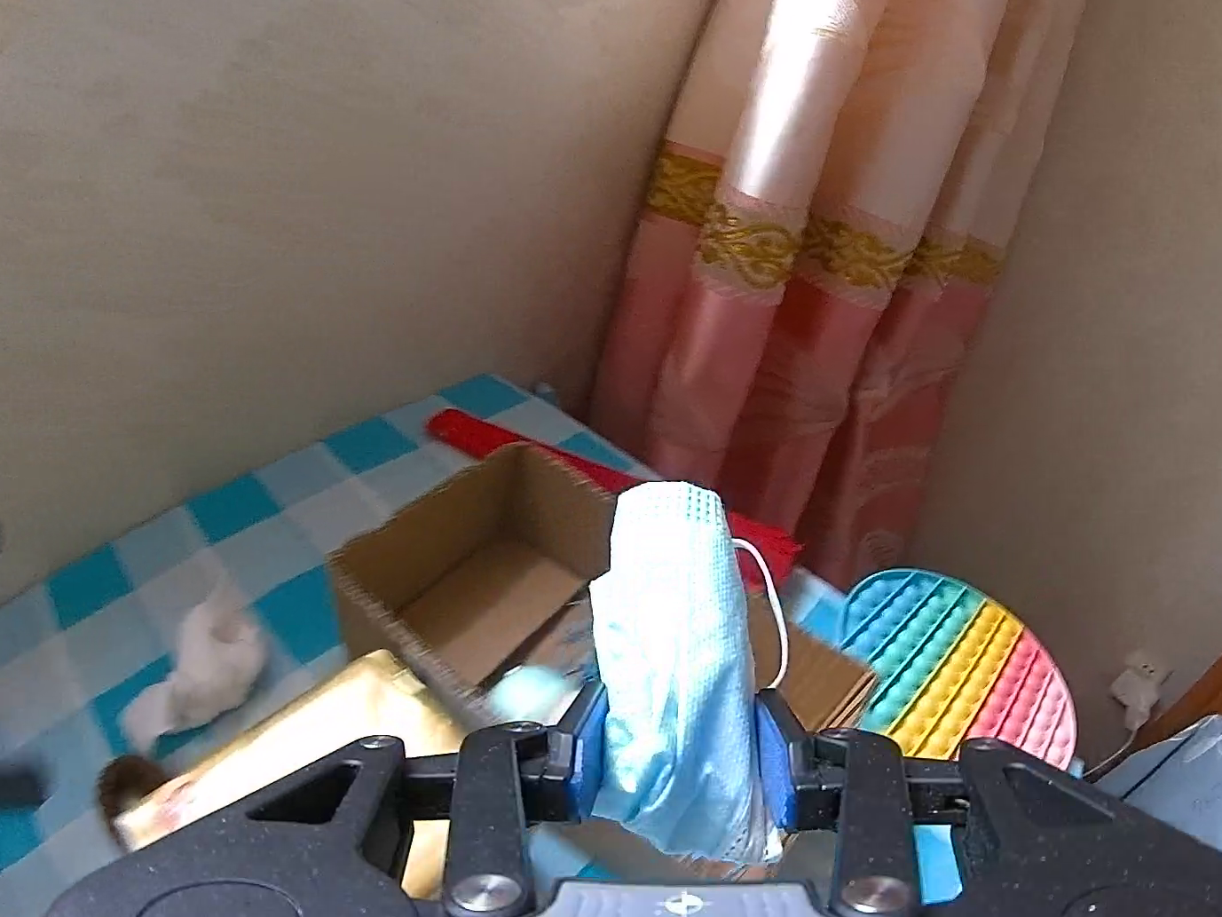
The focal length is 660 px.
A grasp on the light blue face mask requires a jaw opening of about 3.0 cm.
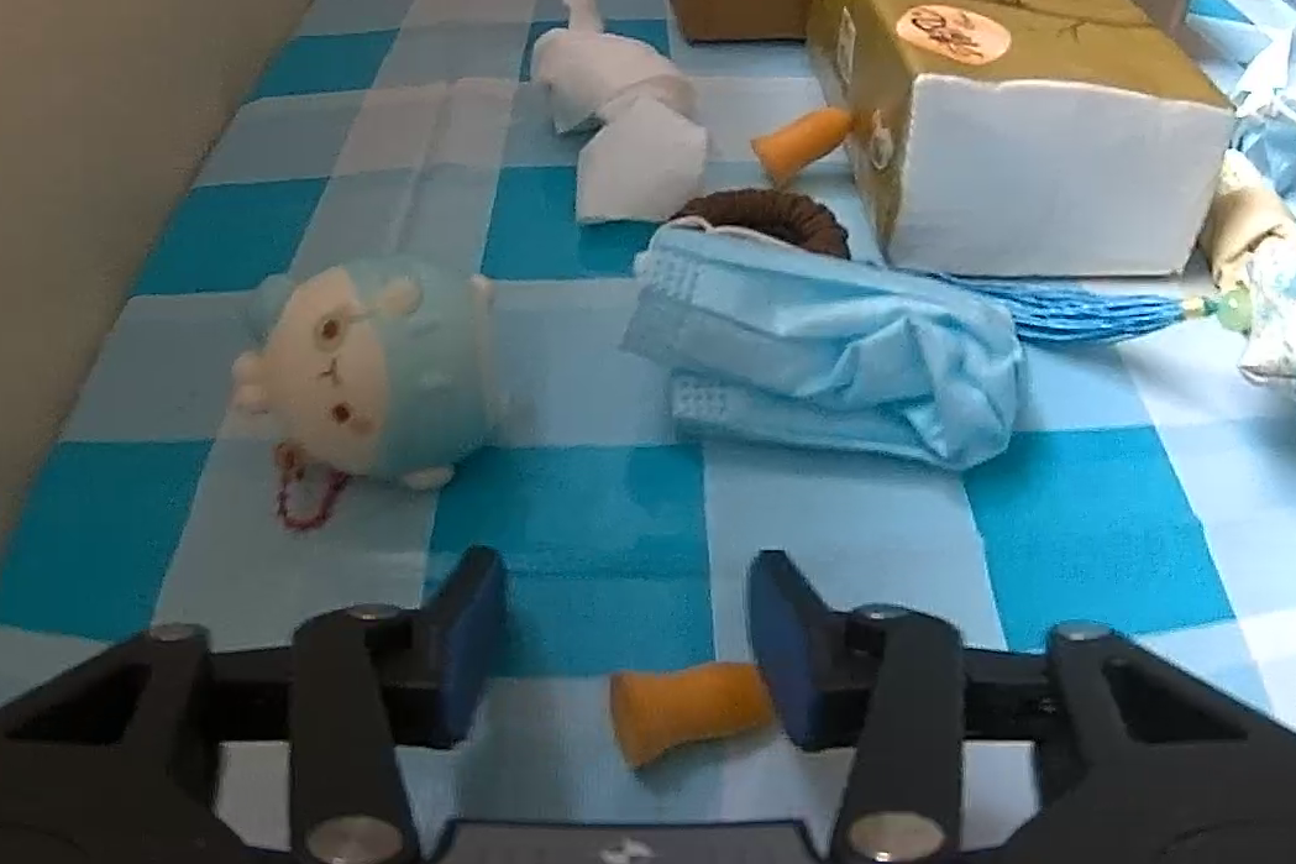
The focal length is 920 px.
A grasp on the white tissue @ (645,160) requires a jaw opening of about 3.4 cm.
